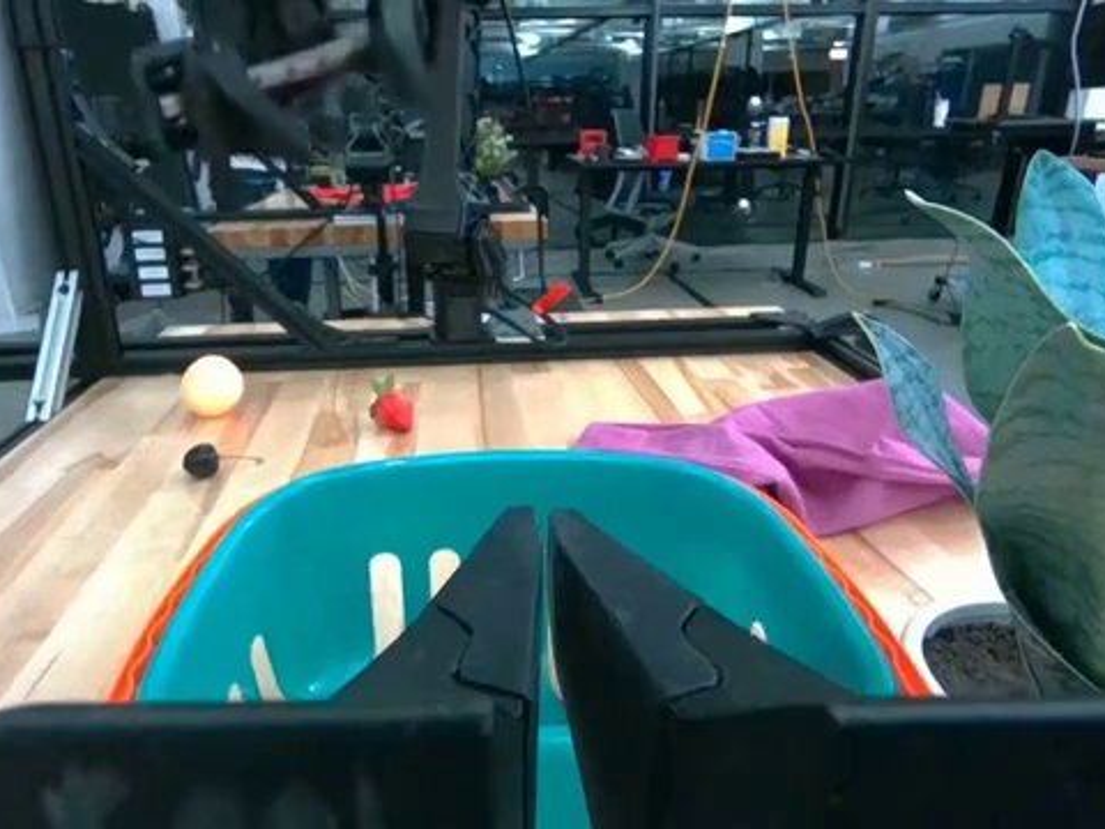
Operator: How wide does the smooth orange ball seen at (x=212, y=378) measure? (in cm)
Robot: Roughly 5.2 cm.
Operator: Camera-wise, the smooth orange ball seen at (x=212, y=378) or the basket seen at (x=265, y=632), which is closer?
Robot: The basket.
